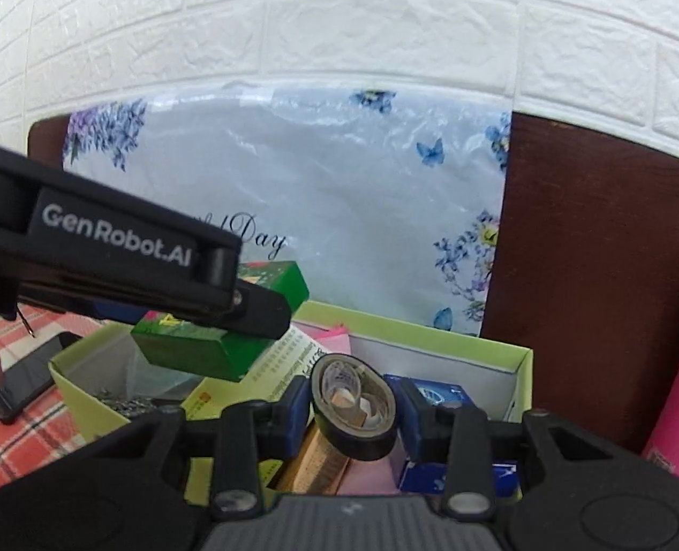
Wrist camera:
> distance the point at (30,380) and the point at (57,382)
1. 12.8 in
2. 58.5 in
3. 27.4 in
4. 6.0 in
4
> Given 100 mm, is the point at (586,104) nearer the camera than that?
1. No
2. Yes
1
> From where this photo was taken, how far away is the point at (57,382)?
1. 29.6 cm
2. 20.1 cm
2
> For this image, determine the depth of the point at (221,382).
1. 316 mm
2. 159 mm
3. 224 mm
3
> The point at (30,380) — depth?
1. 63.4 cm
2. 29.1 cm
2
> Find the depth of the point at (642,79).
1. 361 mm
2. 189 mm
2
